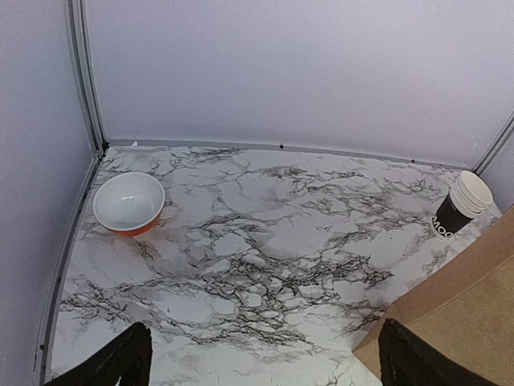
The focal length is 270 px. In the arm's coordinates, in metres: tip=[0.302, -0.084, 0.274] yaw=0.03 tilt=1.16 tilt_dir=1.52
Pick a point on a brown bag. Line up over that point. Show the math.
Brown bag: pixel (459, 310)
Spot straight below the gripper: (227, 379)
Offset right in the image ≈ 0.185 m
Offset up in the image ≈ 0.022 m
Image right, in the arm's axes = (cos(yaw), sin(yaw)) = (cos(0.03), sin(0.03)) = (1.000, 0.030)
Image up, in the arm's axes = (-sin(yaw), cos(yaw)) = (-0.030, 1.000)
Move = offset right * image right + offset up * image up = 0.185 * (1.000, 0.030) + 0.022 * (-0.030, 1.000) = (0.184, 0.028) m
Goal = tip + move = (0.302, -0.084) + (0.184, 0.028) = (0.486, -0.056) m
Length of the move = sqrt(0.184^2 + 0.028^2) = 0.186 m
Lined up before moving (within 0.02 m)? 0.186 >= 0.02, so no
